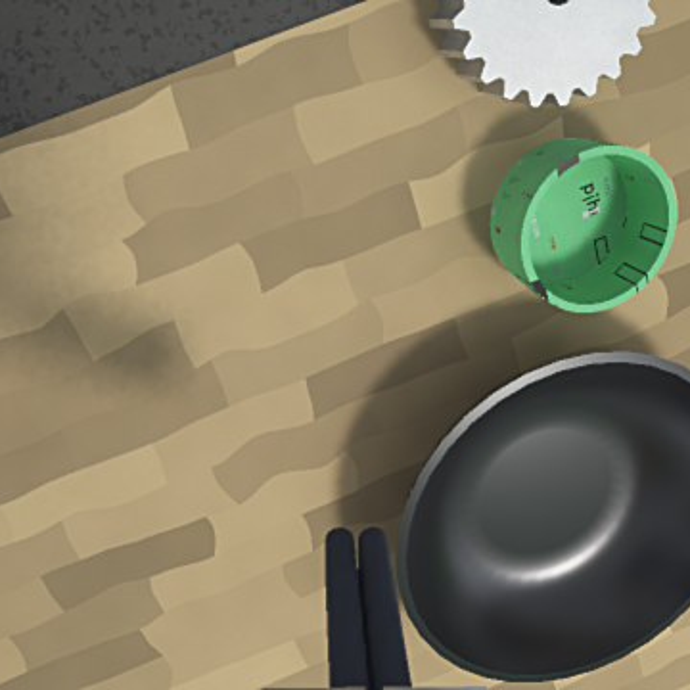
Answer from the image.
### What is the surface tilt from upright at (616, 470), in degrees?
around 90 degrees

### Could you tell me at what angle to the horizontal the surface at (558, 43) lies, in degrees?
around 0 degrees

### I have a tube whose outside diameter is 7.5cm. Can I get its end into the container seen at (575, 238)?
no

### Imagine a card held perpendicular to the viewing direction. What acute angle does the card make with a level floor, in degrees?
around 26 degrees

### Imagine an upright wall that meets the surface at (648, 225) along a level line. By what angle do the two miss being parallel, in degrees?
around 1 degree

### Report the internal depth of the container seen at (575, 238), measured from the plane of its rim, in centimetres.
around 1.9cm

